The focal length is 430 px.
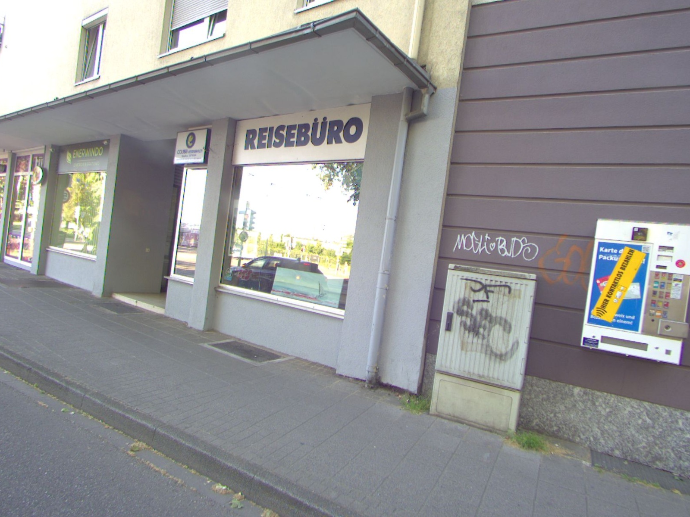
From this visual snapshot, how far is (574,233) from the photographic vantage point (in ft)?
12.5

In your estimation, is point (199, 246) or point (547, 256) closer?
point (547, 256)

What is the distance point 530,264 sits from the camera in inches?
156

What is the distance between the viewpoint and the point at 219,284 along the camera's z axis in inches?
258

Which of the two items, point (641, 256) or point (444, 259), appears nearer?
point (641, 256)

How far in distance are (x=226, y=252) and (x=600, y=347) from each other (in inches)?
200

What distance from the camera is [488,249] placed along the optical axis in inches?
164

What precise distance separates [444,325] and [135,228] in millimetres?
7294

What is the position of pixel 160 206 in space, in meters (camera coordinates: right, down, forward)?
(-4.01, -1.08, 9.25)

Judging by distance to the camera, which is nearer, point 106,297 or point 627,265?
point 627,265

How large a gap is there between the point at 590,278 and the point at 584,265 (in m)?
0.13

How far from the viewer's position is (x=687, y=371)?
11.1 ft

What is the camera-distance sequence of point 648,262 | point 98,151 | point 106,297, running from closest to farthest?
point 648,262
point 106,297
point 98,151

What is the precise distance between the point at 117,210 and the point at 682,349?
29.6 feet

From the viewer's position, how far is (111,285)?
8.55 m

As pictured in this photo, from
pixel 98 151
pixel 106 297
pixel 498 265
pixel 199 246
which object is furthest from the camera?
pixel 98 151

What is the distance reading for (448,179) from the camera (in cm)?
433

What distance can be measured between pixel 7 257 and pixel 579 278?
48.0 ft

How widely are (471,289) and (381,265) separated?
1052 millimetres

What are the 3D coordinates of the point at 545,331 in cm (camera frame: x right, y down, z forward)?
(182, 64, 386)

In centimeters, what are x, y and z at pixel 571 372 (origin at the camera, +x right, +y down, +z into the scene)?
(200, 97, 374)

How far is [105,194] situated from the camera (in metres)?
8.57

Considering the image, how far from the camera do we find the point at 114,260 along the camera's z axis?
8.55m
